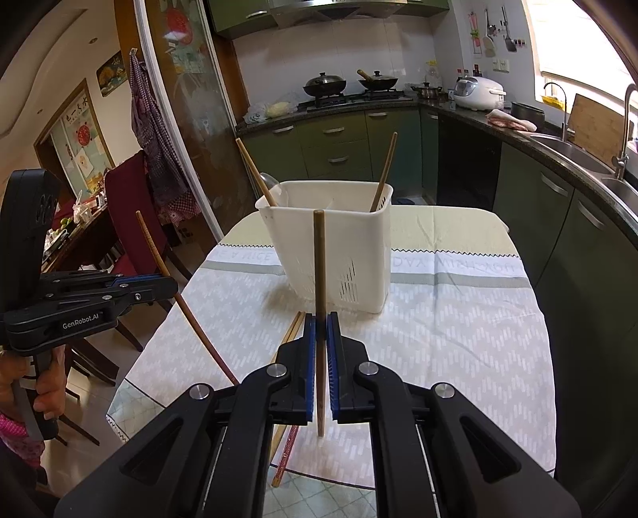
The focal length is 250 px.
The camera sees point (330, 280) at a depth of 30.1 cm.
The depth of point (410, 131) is 146.5 cm.
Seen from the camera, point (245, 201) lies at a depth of 159.6 cm.
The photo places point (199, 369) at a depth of 29.7 cm.
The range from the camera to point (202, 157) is 107.9 cm.
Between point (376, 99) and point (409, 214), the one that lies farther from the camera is point (376, 99).
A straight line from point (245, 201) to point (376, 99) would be 120.5 cm long.
